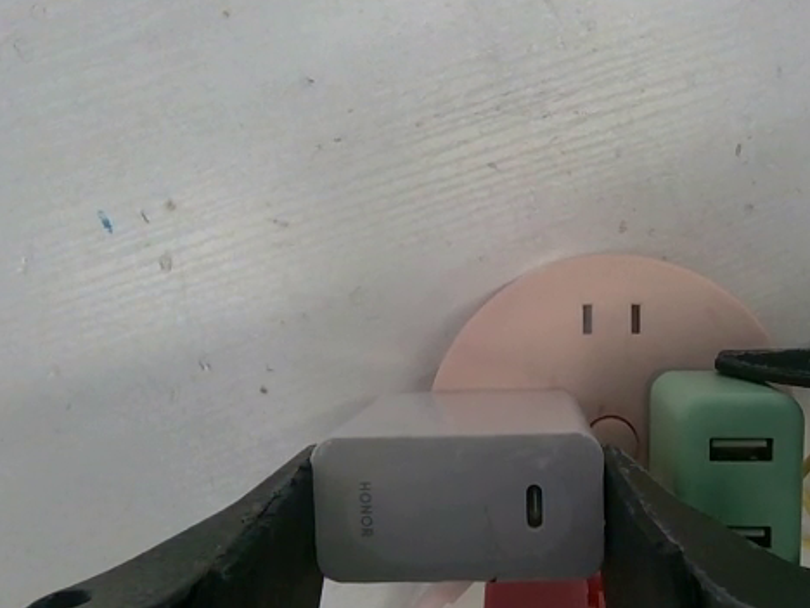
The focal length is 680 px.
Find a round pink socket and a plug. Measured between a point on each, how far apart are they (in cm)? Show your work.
Round pink socket: pixel (589, 328), depth: about 17.8 cm
Plug: pixel (443, 485), depth: about 12.2 cm
Gap across the image: about 4.4 cm
Depth gap = 17.8 - 12.2 = 5.6 cm
Total distance = sqrt(gap across the image^2 + depth gap^2) = sqrt(4.4^2 + 5.6^2) = 7.1 cm
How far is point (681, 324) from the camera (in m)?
0.18
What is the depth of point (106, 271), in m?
0.19
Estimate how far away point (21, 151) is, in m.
0.18
